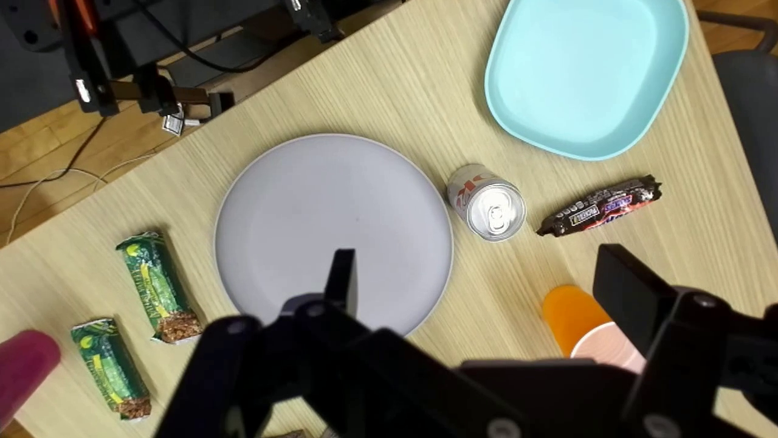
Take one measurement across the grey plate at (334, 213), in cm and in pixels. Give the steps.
Actual size ≈ 26.0 cm
Edges: (216, 219), (453, 242)
Size in pixels = √((453 - 216)² + (242 - 219)²) = 238 px
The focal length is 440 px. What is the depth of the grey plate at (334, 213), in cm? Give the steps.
Distance = focal length × actual size / size in pixels = 440 × 26.0 / 238 = 48.1 cm
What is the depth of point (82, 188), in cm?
121.4
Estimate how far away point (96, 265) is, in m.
0.50
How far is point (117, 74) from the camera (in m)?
0.42
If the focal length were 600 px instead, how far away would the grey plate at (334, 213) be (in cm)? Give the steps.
Distance = focal length × actual size / size in pixels = 600 × 26.0 / 238 = 65.5 cm
